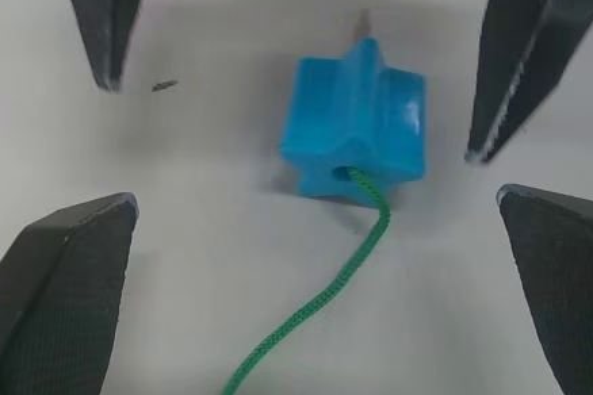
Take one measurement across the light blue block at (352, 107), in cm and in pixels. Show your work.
True span ≈ 3.6 cm
Edge pixels: (352, 49), (352, 199)
Apparent span = 199 − 49 = 150 px
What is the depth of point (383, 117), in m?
0.120
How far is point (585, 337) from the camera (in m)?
0.072
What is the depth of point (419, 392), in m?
0.108
